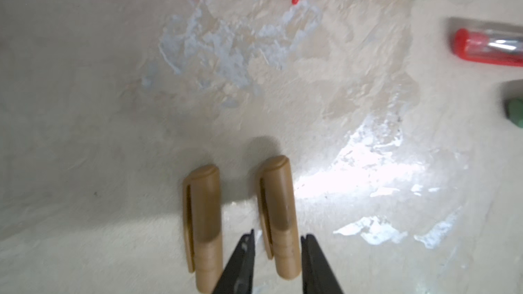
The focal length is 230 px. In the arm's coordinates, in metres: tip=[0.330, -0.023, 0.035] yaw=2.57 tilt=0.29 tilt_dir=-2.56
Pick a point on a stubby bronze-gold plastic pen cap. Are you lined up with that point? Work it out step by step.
Stubby bronze-gold plastic pen cap: at (279, 213)
Where the gripper would land: (272, 226)
Error right in the image ~ 0.003 m
Error up in the image ~ 0.006 m
Image right, in the arm's axes = (cos(yaw), sin(yaw)) = (cos(2.57), sin(2.57)) = (-0.841, 0.541)
Image up, in the arm's axes = (-sin(yaw), cos(yaw)) = (-0.541, -0.841)
Move = error right * image right + error up * image up = 0.003 * (-0.841, 0.541) + 0.006 * (-0.541, -0.841) = (-0.006, -0.003) m
Target = tip + move = (0.330, -0.023) + (-0.006, -0.003) = (0.324, -0.026) m
Length of the move = sqrt((-0.006)**2 + (-0.003)**2) = 0.007 m
Lined up (within 0.02 m)? 0.007 < 0.02, so yes
